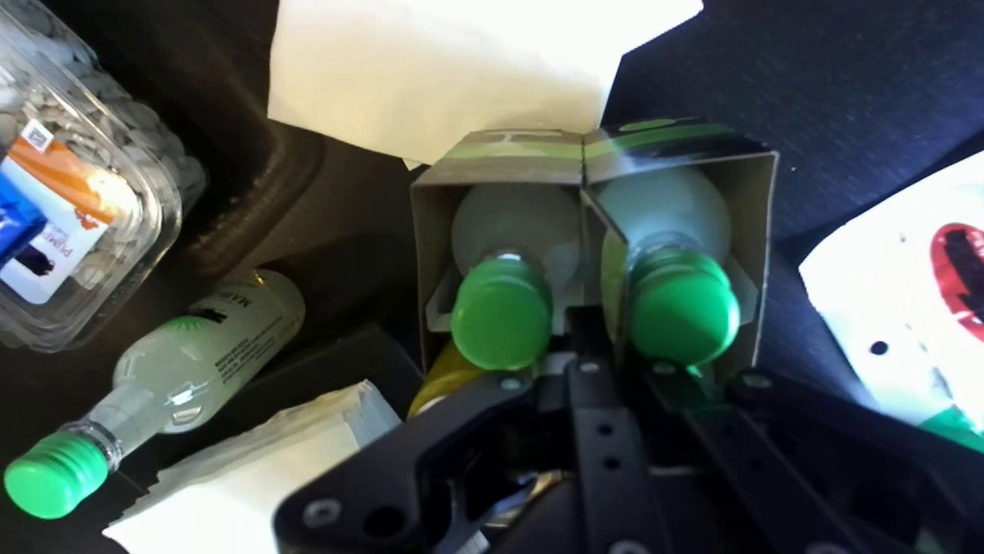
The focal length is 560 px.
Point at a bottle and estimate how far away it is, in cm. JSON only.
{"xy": [193, 362], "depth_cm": 25.2}
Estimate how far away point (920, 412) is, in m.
0.303
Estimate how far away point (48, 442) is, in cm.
20.2
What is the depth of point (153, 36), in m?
0.298
